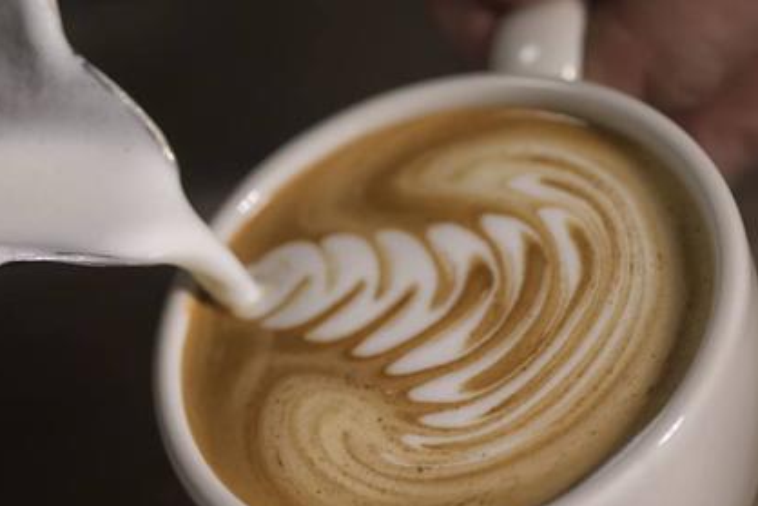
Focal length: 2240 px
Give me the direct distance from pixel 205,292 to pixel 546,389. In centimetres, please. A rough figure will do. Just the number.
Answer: 6
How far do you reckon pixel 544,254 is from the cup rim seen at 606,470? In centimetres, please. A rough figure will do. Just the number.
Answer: 5
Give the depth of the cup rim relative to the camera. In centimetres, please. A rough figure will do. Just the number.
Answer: 31
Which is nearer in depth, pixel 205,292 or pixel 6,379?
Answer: pixel 205,292
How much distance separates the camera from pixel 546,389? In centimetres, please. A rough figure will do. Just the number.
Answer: 33
